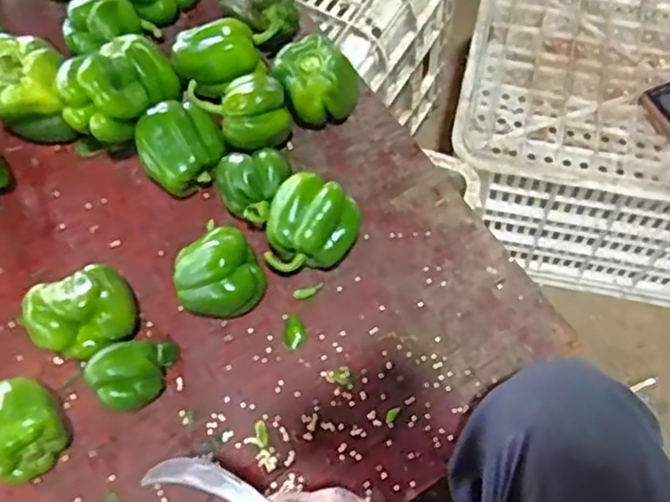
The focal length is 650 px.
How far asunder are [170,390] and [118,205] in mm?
202

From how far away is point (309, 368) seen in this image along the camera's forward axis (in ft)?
1.958

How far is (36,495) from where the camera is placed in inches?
22.32

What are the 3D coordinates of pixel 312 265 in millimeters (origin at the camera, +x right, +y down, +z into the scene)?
(-18, 16, 627)

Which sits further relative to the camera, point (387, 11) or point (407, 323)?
point (387, 11)

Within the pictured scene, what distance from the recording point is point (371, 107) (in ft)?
2.336

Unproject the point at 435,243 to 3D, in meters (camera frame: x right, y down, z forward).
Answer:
(0.103, -0.006, 0.643)

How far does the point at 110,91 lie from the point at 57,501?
355mm

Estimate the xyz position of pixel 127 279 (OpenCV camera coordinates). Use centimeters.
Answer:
(-19.2, 2.9, 64.5)

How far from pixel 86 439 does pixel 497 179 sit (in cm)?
52.4

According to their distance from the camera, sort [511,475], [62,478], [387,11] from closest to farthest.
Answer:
[511,475] → [62,478] → [387,11]

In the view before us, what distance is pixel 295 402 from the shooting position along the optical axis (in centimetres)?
58.4

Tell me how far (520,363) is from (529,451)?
166mm

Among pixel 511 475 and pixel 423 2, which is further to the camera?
pixel 423 2

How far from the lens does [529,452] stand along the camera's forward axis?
43.4 centimetres

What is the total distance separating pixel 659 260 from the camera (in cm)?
83.3

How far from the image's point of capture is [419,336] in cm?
60.1

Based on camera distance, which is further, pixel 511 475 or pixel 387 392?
pixel 387 392

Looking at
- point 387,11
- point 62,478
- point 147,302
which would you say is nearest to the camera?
point 62,478

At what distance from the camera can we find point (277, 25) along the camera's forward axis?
0.703 meters

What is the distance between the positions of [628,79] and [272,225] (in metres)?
0.500

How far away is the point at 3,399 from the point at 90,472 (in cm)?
9.1

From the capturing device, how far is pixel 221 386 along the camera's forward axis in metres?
0.595
